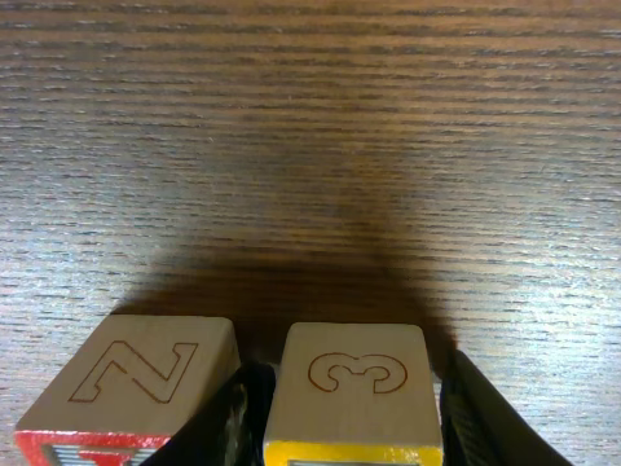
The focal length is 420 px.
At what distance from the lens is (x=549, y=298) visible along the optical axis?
84 mm

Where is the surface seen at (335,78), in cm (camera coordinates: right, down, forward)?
(0.4, -2.6, 7.0)

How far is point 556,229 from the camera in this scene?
0.251ft

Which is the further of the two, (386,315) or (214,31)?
(386,315)

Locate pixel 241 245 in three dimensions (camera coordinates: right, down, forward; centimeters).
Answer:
(-1.4, 0.2, 8.6)

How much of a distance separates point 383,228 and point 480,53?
3.4cm

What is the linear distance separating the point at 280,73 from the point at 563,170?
0.172ft

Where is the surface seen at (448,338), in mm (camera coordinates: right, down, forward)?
(31, 23, 91)

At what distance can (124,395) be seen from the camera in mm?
80

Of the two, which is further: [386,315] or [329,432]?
[386,315]

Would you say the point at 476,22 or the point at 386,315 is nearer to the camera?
the point at 476,22

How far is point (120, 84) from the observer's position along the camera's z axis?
0.245 ft

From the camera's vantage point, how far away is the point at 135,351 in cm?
8.8

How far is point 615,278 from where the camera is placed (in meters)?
0.080

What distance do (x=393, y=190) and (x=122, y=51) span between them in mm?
52

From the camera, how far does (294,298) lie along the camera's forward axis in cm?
9.1

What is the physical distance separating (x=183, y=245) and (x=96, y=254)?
0.77 inches

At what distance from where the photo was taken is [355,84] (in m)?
0.070

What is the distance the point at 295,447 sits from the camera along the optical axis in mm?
70

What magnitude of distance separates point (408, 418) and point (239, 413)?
0.095ft

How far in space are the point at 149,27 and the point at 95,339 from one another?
0.205 ft
